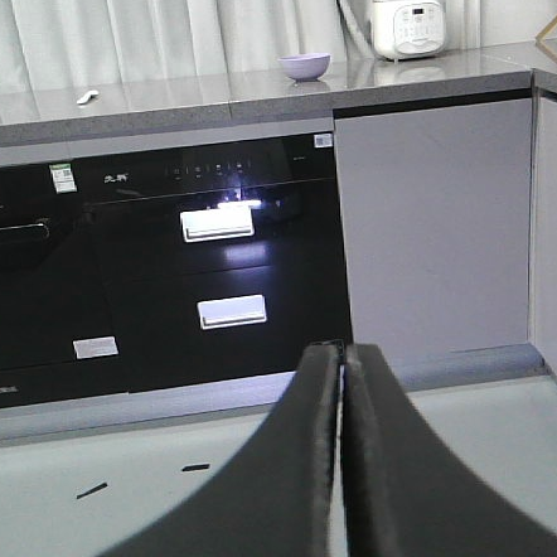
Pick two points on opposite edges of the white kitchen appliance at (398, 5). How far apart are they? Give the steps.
True span: about 20.5 cm
Edges: (373, 5), (444, 5)
Span in the image = 444 - 373 = 71 px
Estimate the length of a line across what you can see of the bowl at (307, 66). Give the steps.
True span: about 11.0 cm
Edges: (284, 70), (327, 64)
Span in the image = sqrt((327 - 284)^2 + (70 - 64)^2) = 43 px
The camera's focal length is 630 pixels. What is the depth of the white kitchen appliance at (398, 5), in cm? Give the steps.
Depth = focal length * true span / span in the image = 630 * 20.5 / 71 = 181.9 cm
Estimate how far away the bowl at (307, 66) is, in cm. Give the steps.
Depth = focal length * true span / span in the image = 630 * 11.0 / 43 = 161.2 cm
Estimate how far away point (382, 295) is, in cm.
161.1
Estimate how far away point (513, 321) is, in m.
1.673
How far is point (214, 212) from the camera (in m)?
1.495
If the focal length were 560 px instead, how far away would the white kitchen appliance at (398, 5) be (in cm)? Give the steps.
Depth = focal length * true span / span in the image = 560 * 20.5 / 71 = 161.7 cm
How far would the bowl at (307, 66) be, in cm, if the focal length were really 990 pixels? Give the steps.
Depth = focal length * true span / span in the image = 990 * 11.0 / 43 = 253.3 cm
